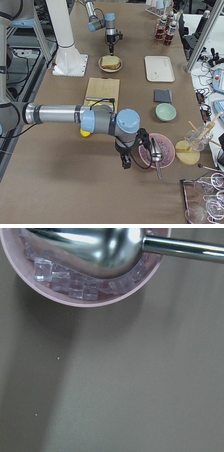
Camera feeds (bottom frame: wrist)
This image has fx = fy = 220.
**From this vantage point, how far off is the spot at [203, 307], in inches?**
It's 13.7 inches away.

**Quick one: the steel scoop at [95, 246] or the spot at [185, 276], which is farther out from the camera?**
It's the spot at [185, 276].

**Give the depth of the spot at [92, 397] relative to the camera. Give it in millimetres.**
The spot at [92, 397] sits about 349 millimetres away.

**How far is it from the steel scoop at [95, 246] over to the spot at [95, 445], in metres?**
That's roughly 0.297 metres.

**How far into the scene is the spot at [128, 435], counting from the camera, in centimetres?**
That's 35.3 centimetres.

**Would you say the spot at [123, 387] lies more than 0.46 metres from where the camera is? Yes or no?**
No.

